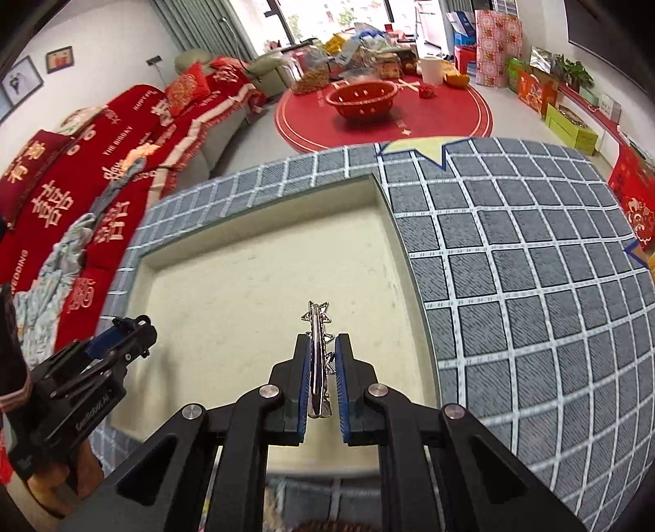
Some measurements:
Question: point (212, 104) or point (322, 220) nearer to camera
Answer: point (322, 220)

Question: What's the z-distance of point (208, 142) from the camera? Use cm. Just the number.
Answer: 118.2

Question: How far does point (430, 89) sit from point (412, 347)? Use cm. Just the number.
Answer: 73.9

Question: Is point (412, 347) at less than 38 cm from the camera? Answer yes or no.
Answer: Yes.

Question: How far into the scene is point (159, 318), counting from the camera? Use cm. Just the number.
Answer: 23.8

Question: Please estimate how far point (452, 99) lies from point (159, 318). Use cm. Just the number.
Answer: 83.1

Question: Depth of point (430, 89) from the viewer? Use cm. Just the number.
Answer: 51.8

